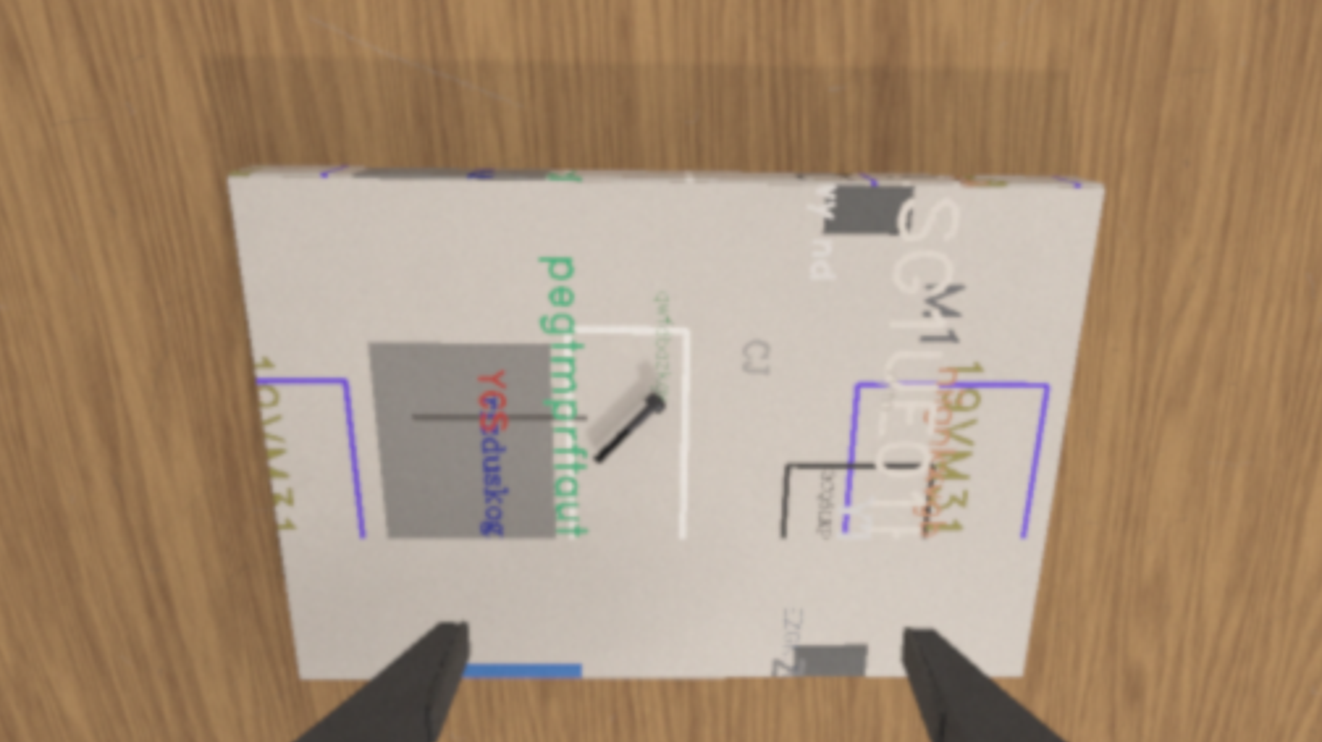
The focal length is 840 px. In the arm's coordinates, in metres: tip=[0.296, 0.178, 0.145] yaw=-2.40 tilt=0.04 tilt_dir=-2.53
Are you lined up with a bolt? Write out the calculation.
Bolt: at (630, 426)
Spot straight below the gripper: (675, 452)
Gap right in the image ~ -0.012 m
Gap up in the image ~ 0.010 m
Image right, in the arm's axes = (cos(yaw), sin(yaw)) = (cos(-2.40), sin(-2.40)) = (-0.737, -0.675)
Image up, in the arm's axes = (-sin(yaw), cos(yaw)) = (0.675, -0.737)
Move = gap right * image right + gap up * image up = -0.012 * (-0.737, -0.675) + 0.010 * (0.675, -0.737) = (0.016, 0.001) m
Goal = tip + move = (0.296, 0.178) + (0.016, 0.001) = (0.312, 0.179) m
Length of the move = sqrt(0.016**2 + 0.001**2) = 0.016 m
Lined up (within 0.02 m)? 0.016 < 0.02, so yes
